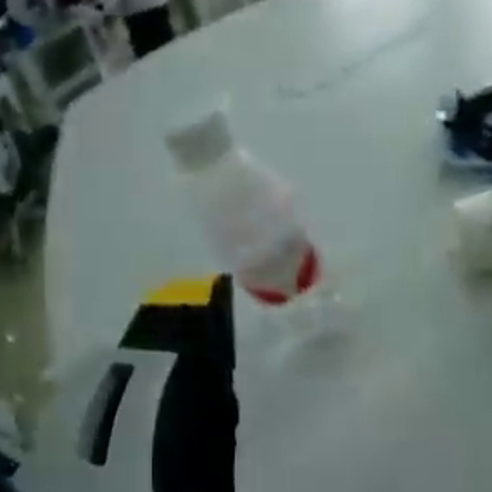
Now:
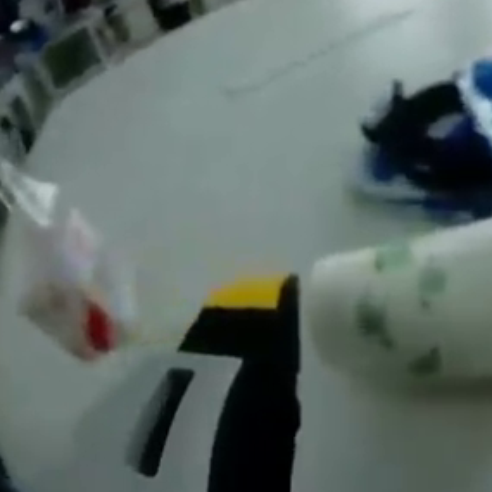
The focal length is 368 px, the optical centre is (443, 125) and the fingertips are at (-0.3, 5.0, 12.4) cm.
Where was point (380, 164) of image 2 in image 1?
[456, 145]
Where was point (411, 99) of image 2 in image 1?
[471, 100]
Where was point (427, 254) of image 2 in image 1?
out of view
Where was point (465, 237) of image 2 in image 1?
out of view
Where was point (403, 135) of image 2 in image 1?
[470, 125]
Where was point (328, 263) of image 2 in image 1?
[464, 202]
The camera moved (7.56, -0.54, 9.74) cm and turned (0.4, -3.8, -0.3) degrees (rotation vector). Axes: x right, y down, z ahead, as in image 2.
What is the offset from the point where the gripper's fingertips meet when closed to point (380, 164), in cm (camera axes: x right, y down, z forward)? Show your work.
In image 1: (456, 145)
Lens distortion: small
Without the rotation = (456, 145) rotated by (-0.4, 3.8, 0.3) degrees = (480, 148)
Parallax in x = 480 - 380 = 100 px
Pixels from centre = 480 - 443 = 37 px
Depth = (focal length * move right - pixels from centre * move ahead) / parallax = (368 * 7.56 - 37 * 9.74) / 100 = (2782.08 - 360.38) / 100 = 2421.7 / 100 = 24.2 cm
Right of the camera = (x - centre x) * depth / focal length = (380 - 443) * 24.2 / 368 = -4.1 cm
Down from the camera = (y - centre y) * depth / focal length = (164 - 125) * 24.2 / 368 = 2.6 cm
From the fingertips = (right, down, depth) - fingertips = (-4.1, 2.6, 24.2) - (-0.3, 5.0, 12.4) = (-3.8, -2.4, 11.8) cm
If I closed now, would that point be between the fingertips? no
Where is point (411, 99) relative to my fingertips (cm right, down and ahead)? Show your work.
In image 1: (471, 100)
Lens distortion: small
Without the rotation = (471, 100) rotated by (-0.4, 3.8, 0.3) degrees = (496, 103)
Parallax in x = 496 - 411 = 85 px
Pixels from centre = 496 - 443 = 53 px
Depth = (focal length * move right - pixels from centre * move ahead) / parallax = (368 * 7.56 - 53 * 9.74) / 85 = (2782.08 - 516.22) / 85 = 2265.86 / 85 = 26.7 cm
Right of the camera = (x - centre x) * depth / focal length = (411 - 443) * 26.7 / 368 = -2.3 cm
Down from the camera = (y - centre y) * depth / focal length = (99 - 125) * 26.7 / 368 = -1.9 cm
From the fingertips = (right, down, depth) - fingertips = (-2.3, -1.9, 26.7) - (-0.3, 5.0, 12.4) = (-2.0, -6.9, 14.3) cm
If I closed now, would that point be between the fingertips? no
